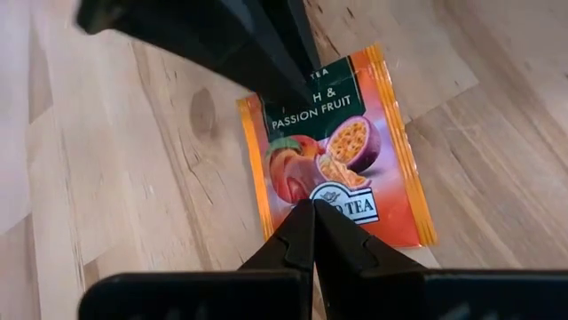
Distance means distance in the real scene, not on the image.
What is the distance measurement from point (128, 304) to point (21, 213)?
9.48 inches

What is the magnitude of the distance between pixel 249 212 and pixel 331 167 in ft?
0.14

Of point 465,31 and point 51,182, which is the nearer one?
point 465,31

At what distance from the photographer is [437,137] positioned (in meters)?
0.10

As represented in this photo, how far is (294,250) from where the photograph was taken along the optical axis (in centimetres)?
6.6

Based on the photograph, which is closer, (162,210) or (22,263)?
(162,210)

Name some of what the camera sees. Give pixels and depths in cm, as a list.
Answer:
- white logo (351,206): 10.4 cm

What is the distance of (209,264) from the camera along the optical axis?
5.22 inches

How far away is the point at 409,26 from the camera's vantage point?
115 millimetres

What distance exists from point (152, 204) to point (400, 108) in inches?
5.20

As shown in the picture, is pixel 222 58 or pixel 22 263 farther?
pixel 22 263

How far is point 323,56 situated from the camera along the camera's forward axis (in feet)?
0.42

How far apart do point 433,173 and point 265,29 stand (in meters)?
0.08

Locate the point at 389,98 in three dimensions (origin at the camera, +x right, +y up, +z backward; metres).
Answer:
(0.037, 0.024, -0.108)

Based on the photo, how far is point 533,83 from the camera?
94mm

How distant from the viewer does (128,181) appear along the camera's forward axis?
6.47 inches

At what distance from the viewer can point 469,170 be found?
0.320ft

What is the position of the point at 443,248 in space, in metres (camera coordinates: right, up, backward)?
(0.052, -0.030, -0.096)
